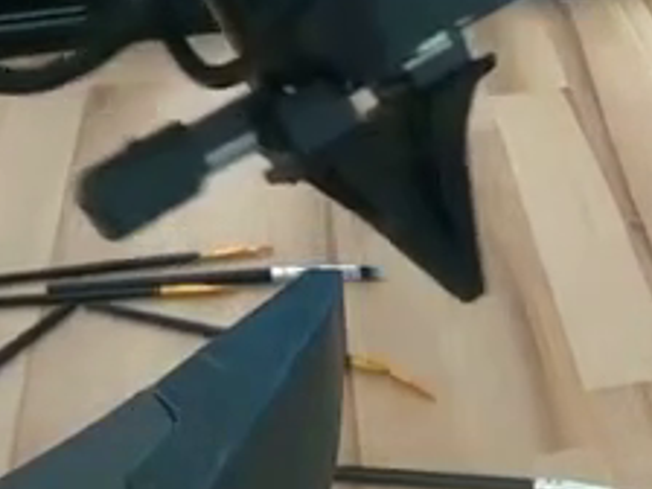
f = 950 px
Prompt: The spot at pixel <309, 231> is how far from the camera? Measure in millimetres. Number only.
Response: 462

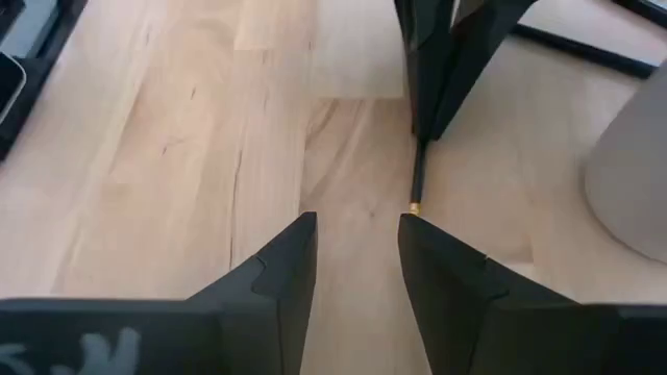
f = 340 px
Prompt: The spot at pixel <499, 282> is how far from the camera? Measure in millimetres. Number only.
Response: 63

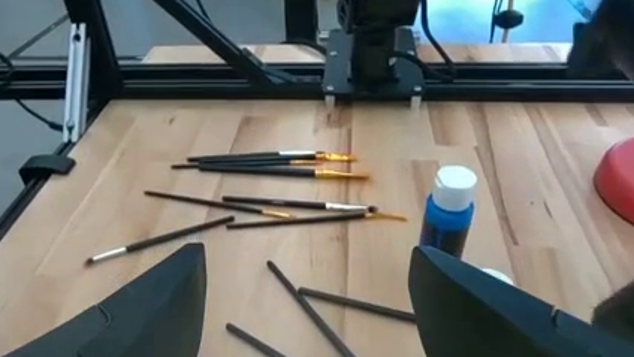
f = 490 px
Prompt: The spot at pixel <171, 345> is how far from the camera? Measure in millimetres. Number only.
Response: 76

